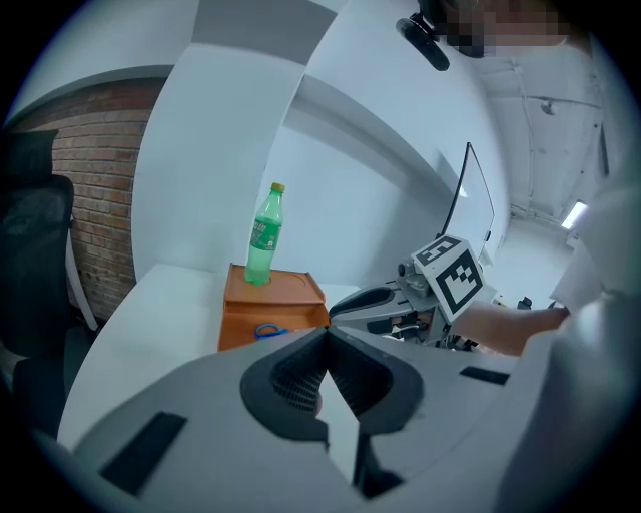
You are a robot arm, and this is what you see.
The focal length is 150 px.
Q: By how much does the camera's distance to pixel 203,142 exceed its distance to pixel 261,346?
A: 21.8 cm
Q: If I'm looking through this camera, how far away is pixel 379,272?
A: 101.8 cm
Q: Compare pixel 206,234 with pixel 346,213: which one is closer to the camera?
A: Pixel 206,234
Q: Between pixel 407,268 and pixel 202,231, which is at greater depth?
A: Pixel 202,231
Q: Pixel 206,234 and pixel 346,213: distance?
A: 60.5 cm
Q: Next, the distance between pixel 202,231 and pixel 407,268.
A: 51.2 cm
